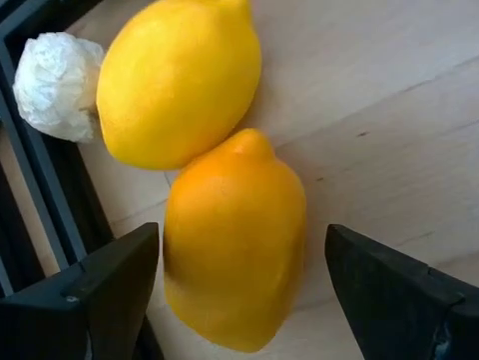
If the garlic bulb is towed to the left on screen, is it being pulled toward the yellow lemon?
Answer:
No.
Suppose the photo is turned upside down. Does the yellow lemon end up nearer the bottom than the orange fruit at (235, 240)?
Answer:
Yes.
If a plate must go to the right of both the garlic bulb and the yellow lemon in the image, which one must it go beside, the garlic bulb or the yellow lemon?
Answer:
The yellow lemon.
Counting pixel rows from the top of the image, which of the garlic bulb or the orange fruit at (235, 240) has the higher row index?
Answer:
The orange fruit.
